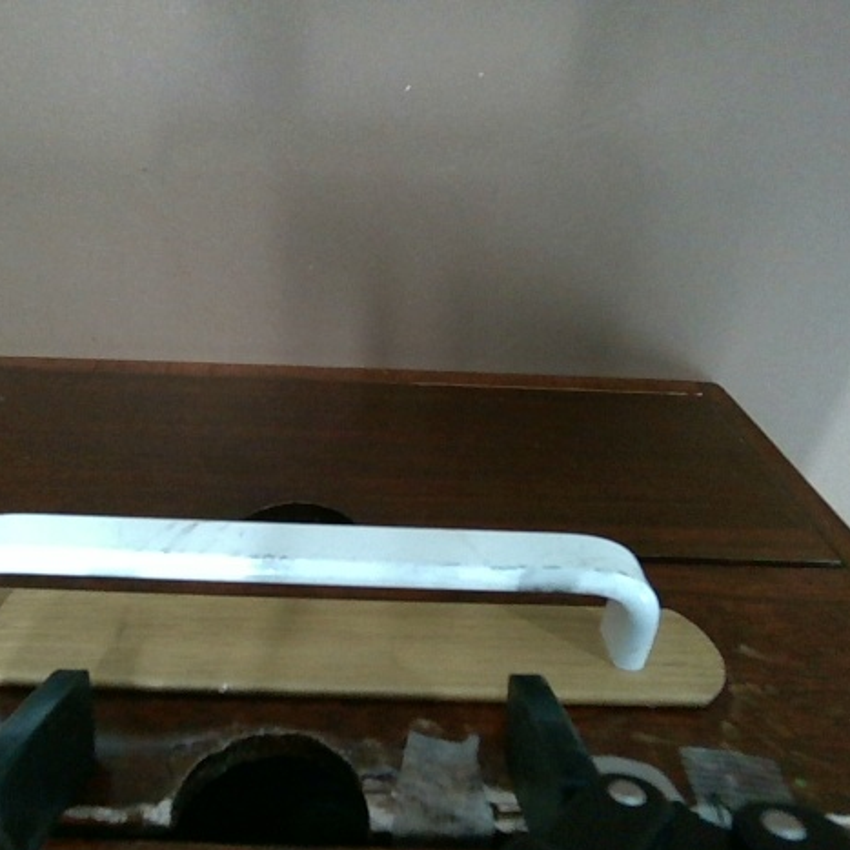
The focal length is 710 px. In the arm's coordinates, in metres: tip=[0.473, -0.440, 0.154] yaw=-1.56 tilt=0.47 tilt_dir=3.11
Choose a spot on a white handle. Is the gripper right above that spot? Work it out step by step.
White handle: pixel (430, 559)
Spot straight below the gripper: (300, 711)
Offset right in the image ~ 0.028 m
Offset up in the image ~ 0.040 m
Image right, in the arm's axes = (cos(yaw), sin(yaw)) = (cos(-1.56), sin(-1.56)) = (0.011, -1.000)
Image up, in the arm's axes = (-sin(yaw), cos(yaw)) = (1.000, 0.011)
Move = offset right * image right + offset up * image up = 0.028 * (0.011, -1.000) + 0.040 * (1.000, 0.011) = (0.040, -0.028) m
New position = tip + move = (0.473, -0.440) + (0.040, -0.028) = (0.513, -0.468) m
Distance to move = sqrt(0.040**2 + (-0.028)**2) = 0.049 m
Lined up (within 0.02 m)? 0.049 >= 0.02, so no
